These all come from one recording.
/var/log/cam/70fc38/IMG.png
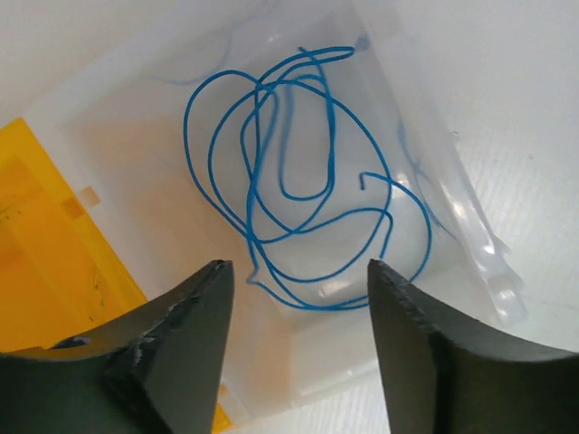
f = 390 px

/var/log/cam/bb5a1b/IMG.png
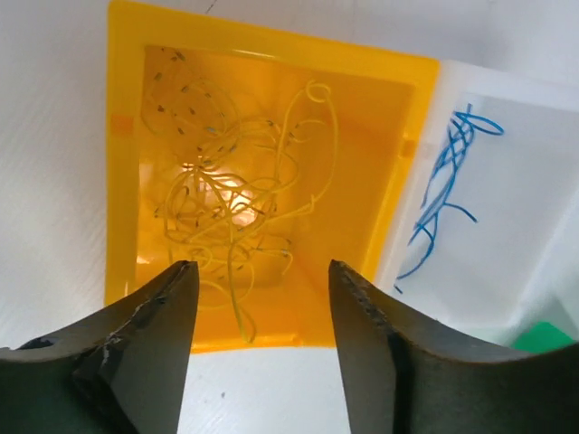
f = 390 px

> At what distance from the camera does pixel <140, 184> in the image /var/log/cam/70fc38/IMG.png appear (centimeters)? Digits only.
21.6
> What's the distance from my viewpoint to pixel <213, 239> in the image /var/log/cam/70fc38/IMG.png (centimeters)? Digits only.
21.9
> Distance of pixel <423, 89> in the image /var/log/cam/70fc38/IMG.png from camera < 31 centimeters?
Yep
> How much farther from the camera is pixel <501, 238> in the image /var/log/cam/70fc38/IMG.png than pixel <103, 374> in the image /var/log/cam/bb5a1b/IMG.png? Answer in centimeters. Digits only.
13.3
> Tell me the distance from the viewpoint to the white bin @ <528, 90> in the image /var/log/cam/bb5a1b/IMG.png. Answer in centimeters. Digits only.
17.4
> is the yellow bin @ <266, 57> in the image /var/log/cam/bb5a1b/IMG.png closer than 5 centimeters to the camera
Nope
